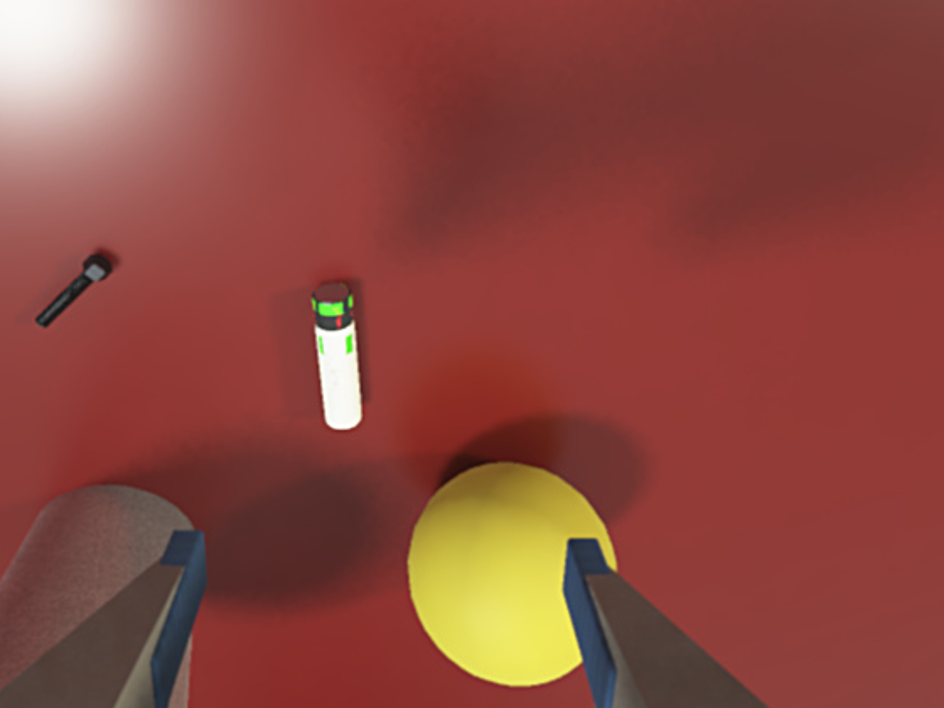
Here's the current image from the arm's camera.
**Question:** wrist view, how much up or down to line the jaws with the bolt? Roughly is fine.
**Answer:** 2cm up in the tool frame.

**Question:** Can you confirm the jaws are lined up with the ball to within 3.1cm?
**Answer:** No

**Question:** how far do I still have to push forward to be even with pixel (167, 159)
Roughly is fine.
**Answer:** Approximately 8cm.

